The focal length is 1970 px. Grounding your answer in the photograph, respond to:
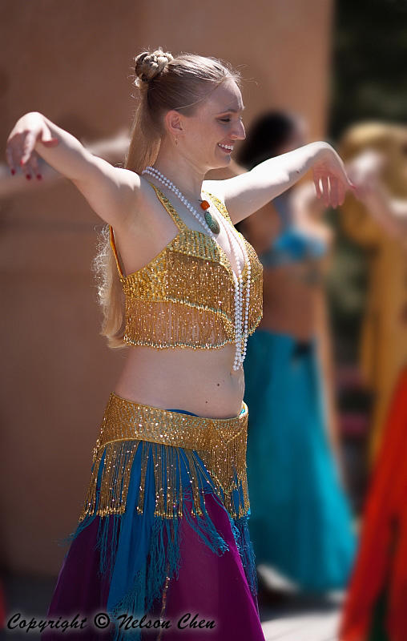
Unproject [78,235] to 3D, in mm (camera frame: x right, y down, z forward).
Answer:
(-478, -324, 7551)

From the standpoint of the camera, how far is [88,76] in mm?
7426

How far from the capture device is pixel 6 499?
7.91 meters

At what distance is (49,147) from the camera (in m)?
3.72

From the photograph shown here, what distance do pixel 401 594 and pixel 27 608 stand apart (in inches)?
78.6

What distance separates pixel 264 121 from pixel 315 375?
38.9 inches

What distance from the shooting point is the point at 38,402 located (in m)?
7.82

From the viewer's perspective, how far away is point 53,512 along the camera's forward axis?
776 centimetres

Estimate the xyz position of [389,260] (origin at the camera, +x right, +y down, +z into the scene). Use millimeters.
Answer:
(608, -195, 6422)

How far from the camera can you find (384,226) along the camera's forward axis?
6.22 meters

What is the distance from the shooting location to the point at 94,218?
7.48m

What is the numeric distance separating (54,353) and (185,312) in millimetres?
3434

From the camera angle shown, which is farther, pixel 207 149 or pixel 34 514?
pixel 34 514

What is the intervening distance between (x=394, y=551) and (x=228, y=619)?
175 centimetres

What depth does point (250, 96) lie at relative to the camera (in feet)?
22.9

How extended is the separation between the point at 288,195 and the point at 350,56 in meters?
0.72

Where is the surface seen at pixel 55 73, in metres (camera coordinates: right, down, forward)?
(-0.56, -0.94, 7.52)

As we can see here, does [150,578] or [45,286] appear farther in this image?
[45,286]

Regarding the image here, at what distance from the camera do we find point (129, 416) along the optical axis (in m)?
4.41

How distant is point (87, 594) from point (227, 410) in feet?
1.73

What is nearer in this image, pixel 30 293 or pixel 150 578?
pixel 150 578
